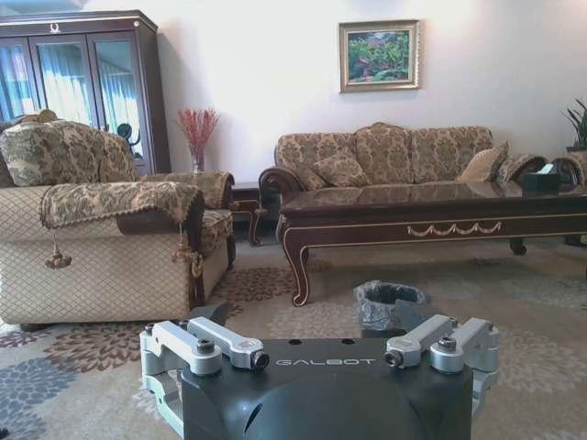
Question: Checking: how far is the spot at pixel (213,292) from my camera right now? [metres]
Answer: 2.08 metres

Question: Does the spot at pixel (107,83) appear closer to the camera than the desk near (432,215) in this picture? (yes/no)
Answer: no

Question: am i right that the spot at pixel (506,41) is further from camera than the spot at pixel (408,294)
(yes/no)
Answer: yes

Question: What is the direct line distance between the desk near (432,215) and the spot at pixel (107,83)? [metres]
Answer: 3.11 metres

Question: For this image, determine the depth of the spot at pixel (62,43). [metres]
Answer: 3.19 metres

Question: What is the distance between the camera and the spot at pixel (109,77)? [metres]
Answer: 3.29 metres

